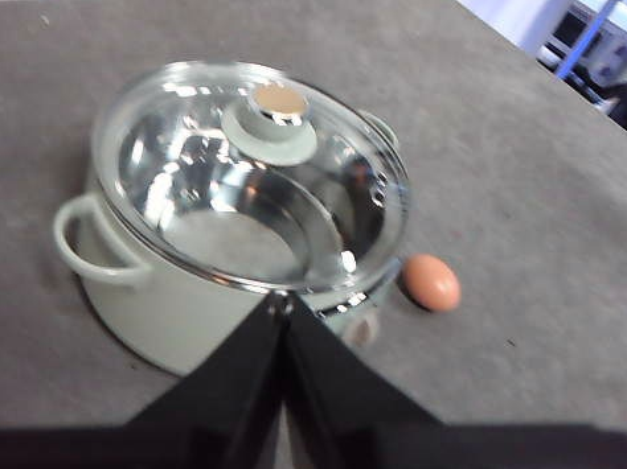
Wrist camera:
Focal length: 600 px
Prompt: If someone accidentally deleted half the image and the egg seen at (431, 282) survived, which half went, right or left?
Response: left

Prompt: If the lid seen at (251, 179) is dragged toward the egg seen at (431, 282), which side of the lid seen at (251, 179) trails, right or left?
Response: left

